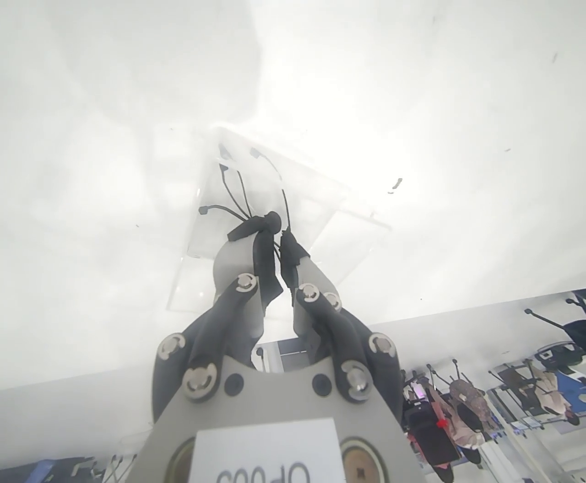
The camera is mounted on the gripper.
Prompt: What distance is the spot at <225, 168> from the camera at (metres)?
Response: The spot at <225, 168> sits about 0.11 m away.

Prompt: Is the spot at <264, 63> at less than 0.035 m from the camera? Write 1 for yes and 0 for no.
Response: 0

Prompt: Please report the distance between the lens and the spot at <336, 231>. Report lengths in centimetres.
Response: Maybe 16 cm.

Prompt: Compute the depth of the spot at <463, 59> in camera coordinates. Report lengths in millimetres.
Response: That's 100 mm.

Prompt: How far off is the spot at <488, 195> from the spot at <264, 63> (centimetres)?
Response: It comes to 19 cm.

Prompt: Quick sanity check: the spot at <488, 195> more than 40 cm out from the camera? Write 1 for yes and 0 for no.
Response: 0

